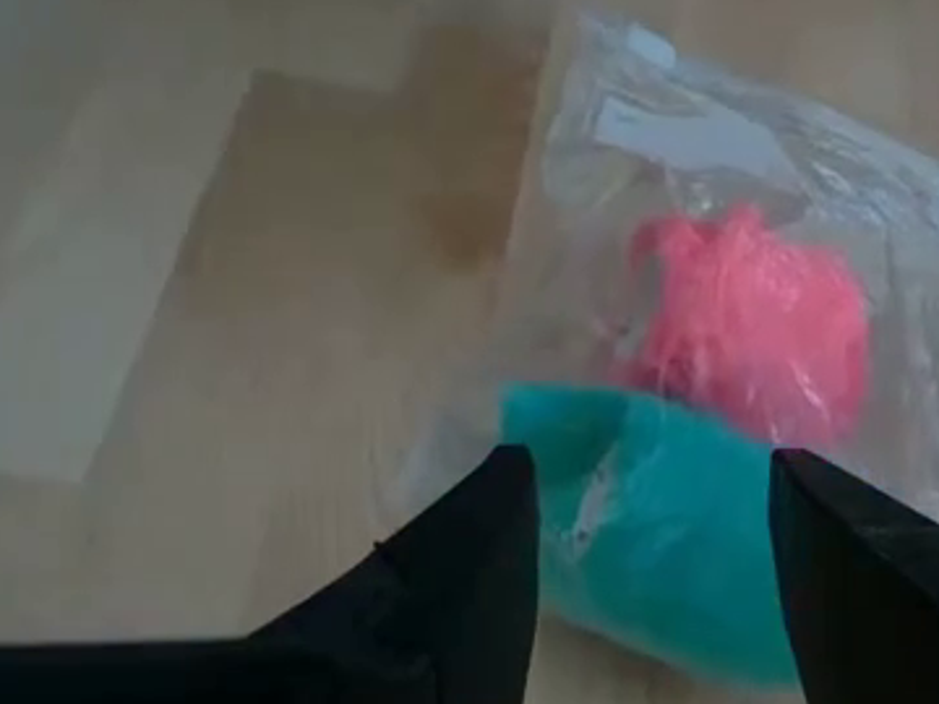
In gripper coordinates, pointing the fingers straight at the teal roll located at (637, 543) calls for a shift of 0.002 m right and 0.035 m down.
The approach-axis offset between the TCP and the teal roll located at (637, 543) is 0.037 m.
